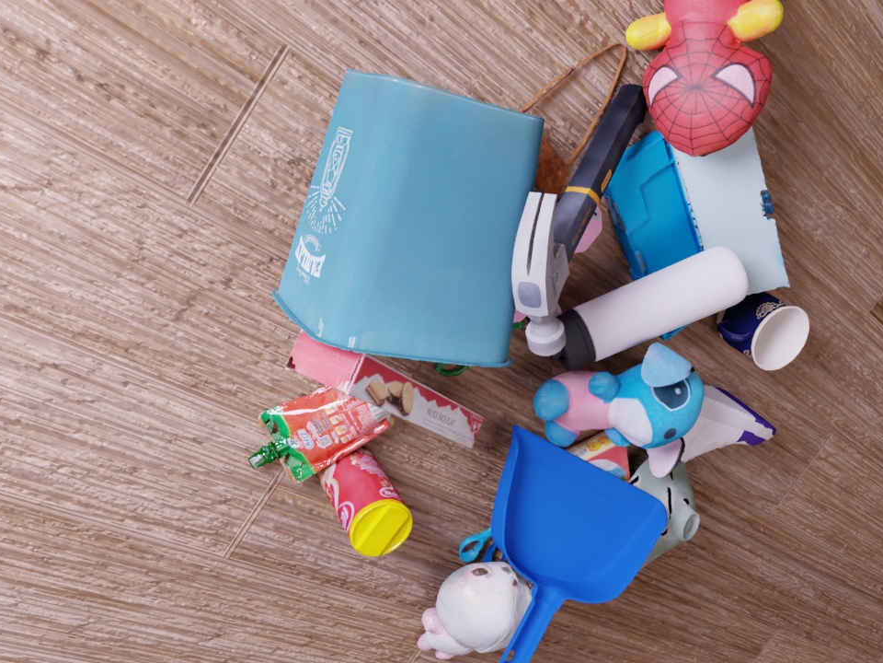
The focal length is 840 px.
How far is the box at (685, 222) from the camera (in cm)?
97.5
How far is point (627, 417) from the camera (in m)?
0.930
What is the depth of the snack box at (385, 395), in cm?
82.2
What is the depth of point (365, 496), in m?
0.868
